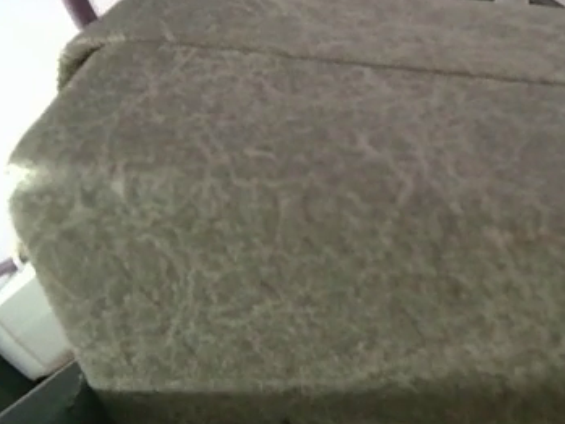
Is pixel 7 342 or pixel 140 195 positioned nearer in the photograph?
pixel 140 195

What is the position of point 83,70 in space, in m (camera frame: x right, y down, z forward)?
(-0.019, -0.014, 0.064)

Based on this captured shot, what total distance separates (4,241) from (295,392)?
32.21 inches

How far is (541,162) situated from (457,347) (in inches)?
0.70

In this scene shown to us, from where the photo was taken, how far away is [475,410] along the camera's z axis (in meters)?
0.060

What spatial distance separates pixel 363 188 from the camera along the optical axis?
0.052m

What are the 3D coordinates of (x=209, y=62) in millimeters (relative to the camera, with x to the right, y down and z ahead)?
(-7, -15, 63)

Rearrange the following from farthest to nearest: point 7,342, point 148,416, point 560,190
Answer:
point 7,342 → point 148,416 → point 560,190

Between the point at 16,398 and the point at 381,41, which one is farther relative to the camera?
the point at 16,398

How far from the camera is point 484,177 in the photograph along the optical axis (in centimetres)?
5.1

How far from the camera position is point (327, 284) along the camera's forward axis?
5.6cm

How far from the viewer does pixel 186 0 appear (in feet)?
0.232

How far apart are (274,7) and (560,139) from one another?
34 millimetres

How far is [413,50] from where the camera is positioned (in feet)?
0.204

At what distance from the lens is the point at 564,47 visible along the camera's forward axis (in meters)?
0.062

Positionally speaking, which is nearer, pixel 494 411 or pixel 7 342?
pixel 494 411

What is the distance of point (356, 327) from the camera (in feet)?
0.189

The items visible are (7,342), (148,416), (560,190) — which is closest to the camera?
(560,190)

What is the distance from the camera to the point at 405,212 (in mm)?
51

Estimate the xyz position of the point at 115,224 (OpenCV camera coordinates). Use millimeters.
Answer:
(-14, 1, 57)

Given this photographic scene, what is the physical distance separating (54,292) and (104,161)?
0.055ft
